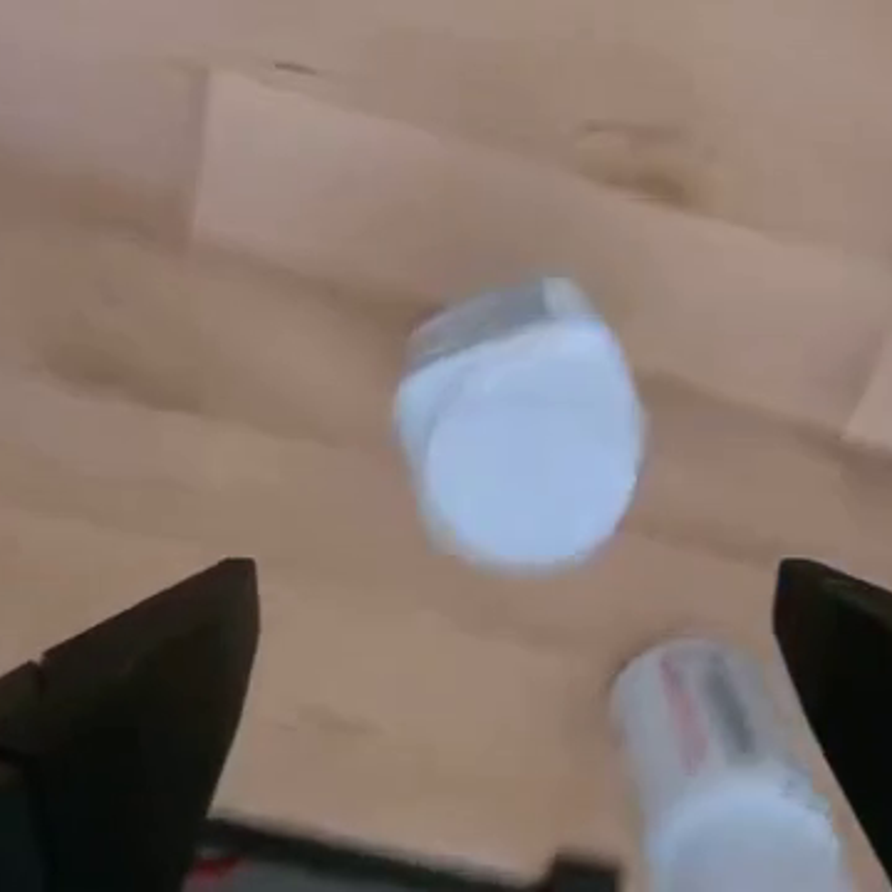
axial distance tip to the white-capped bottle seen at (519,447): 41 mm.
